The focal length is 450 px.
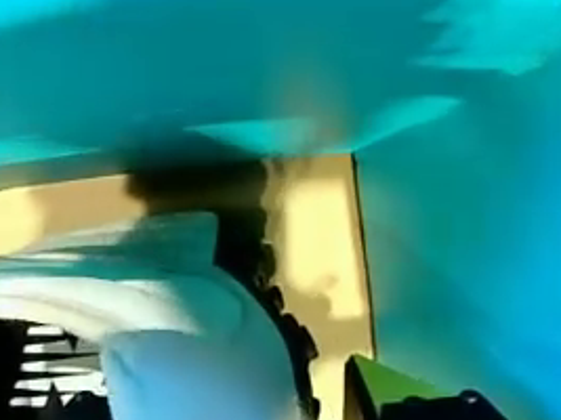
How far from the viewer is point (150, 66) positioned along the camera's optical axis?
0.062m

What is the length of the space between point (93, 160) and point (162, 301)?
0.066 m

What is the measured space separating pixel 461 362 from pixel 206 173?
116mm

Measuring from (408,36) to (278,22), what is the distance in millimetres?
21

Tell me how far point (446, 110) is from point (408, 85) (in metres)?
0.021

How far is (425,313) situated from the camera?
0.130 metres

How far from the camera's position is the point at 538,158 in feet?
0.227

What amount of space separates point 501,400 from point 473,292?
2.8 cm

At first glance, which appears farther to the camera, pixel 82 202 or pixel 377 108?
pixel 82 202

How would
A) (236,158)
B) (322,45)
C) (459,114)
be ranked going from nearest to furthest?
(322,45) < (459,114) < (236,158)

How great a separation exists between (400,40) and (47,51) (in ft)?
0.164

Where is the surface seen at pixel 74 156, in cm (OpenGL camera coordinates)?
(-5.9, 1.5, -11.8)

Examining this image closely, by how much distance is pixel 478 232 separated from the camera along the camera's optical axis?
3.74 inches

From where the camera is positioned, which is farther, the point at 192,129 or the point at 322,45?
the point at 192,129

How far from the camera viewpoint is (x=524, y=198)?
0.247 feet

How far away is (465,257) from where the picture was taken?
103 millimetres

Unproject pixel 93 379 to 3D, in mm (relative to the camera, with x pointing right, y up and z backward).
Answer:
(-59, -54, -125)

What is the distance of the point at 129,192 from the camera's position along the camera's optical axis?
0.170m

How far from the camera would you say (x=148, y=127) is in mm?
99

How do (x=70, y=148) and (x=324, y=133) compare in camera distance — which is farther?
(x=324, y=133)

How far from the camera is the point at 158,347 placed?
7.2cm

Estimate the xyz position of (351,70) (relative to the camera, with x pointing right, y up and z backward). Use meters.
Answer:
(0.013, 0.025, -0.075)

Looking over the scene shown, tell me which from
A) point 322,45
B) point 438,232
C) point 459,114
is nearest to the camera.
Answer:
point 322,45
